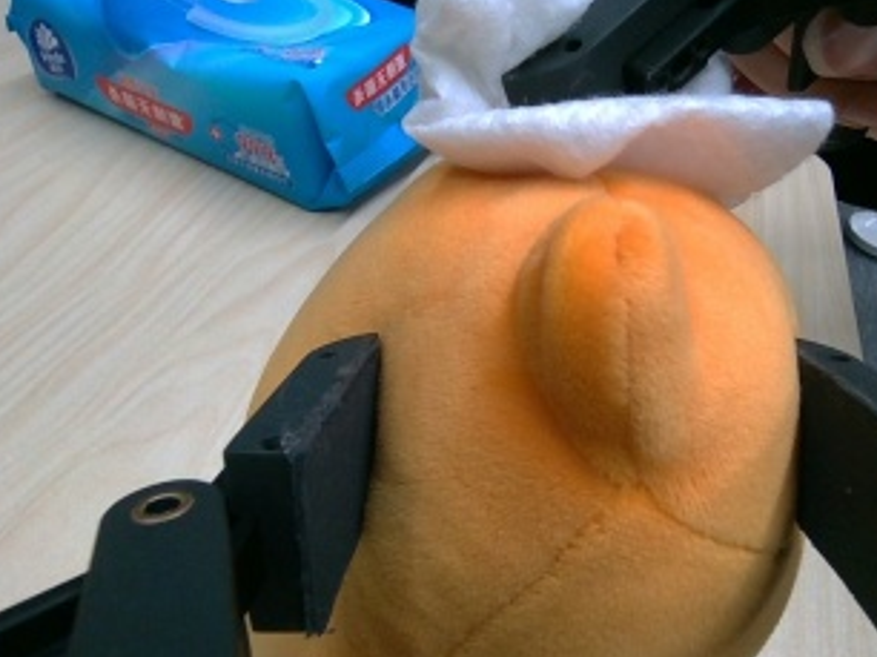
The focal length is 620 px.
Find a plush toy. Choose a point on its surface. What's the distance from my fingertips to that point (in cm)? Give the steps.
Where the fingertips would meet: pixel (571, 377), depth ≈ 11.4 cm
Plush toy: pixel (580, 546), depth ≈ 7.2 cm
Forward = object depth - fingertip depth = 7.2 - 11.4 = -4.2 cm
Right of the fingertips ≈ -0.2 cm
Down from the fingertips ≈ 1.7 cm
Straight-line distance = √(forward² + right² + down²) = √((-4.2)² + (-0.2)² + 1.7²) = 4.5 cm
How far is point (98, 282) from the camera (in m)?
0.24
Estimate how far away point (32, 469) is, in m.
0.19
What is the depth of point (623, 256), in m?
0.07
